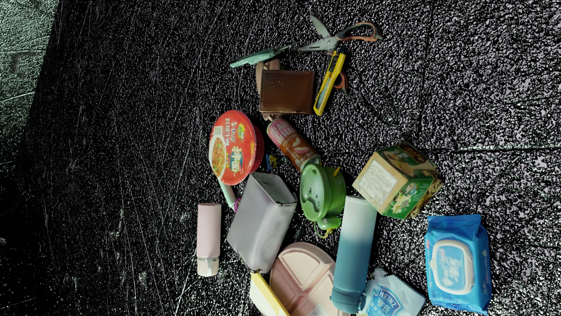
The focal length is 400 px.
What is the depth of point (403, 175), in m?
0.66
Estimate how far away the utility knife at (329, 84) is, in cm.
85.0
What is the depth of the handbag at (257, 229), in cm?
94.4
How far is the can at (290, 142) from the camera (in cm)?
91.4
